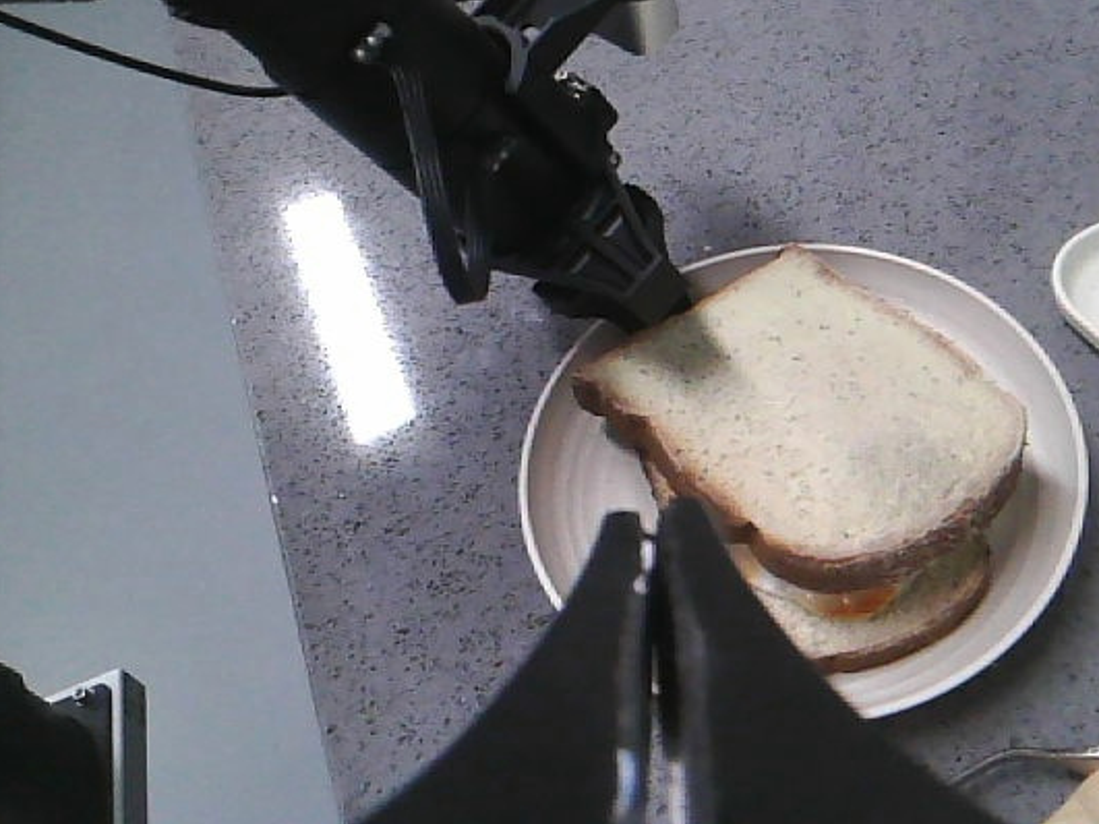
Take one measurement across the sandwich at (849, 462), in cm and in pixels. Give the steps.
Real size ~ 14.3 cm
Endpoints: (698, 303), (979, 598)
Size in the image = sqrt((979 - 698)**2 + (598 - 303)**2) = 407 px
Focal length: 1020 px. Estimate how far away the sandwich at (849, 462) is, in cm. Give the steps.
Depth = focal length * real size / size in the image = 1020 * 14.3 / 407 = 35.8 cm
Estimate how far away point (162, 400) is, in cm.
158.7
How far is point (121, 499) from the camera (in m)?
1.46
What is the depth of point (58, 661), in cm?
129.8
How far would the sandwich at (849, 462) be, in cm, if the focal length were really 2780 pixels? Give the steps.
Depth = focal length * real size / size in the image = 2780 * 14.3 / 407 = 97.7 cm
